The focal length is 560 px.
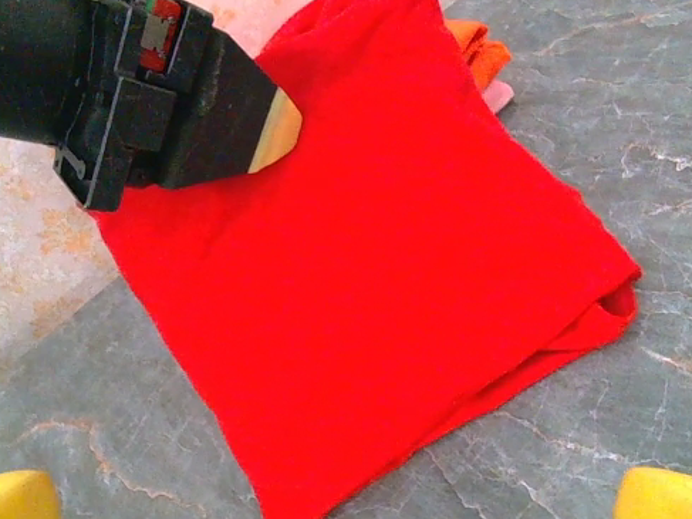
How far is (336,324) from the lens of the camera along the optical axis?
251 millimetres

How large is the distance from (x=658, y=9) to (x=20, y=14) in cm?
39.5

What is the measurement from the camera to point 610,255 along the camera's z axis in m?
0.251

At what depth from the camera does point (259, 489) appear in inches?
9.98

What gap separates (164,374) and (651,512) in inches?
13.33

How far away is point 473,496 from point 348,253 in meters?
0.117

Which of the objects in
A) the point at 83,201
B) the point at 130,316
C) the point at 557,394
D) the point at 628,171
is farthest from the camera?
the point at 130,316

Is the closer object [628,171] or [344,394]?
[344,394]

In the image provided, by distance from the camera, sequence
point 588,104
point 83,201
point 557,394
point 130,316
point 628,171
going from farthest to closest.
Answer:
point 130,316
point 588,104
point 628,171
point 557,394
point 83,201

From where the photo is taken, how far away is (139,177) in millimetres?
200

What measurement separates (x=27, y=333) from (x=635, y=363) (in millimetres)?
530

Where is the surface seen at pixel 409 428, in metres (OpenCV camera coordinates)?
(0.029, 0.076, 0.247)

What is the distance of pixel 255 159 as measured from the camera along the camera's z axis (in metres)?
0.226

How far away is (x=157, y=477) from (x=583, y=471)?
231 millimetres

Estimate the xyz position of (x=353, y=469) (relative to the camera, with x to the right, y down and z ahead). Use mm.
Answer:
(3, 95, 246)

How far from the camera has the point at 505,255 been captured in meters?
0.253

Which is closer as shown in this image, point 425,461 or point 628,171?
point 425,461

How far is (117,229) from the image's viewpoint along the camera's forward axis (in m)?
0.239

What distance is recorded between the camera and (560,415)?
23.7 centimetres

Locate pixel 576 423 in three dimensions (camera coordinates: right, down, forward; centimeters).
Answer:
(9.7, 6.9, 23.3)

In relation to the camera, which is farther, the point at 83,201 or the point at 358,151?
the point at 358,151

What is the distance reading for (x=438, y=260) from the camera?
0.253m

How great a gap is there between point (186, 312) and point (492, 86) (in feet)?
0.852
